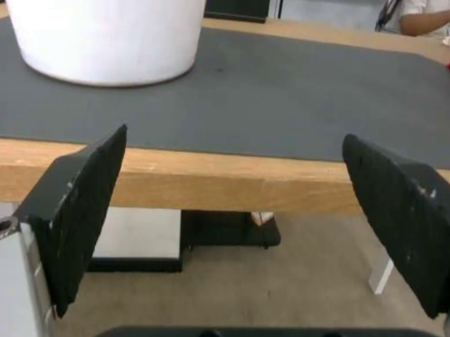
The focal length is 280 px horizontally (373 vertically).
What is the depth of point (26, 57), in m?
0.278
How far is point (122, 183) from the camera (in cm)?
19.9
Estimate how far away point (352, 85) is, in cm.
38.1
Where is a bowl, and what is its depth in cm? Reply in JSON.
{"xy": [102, 14], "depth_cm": 23.9}
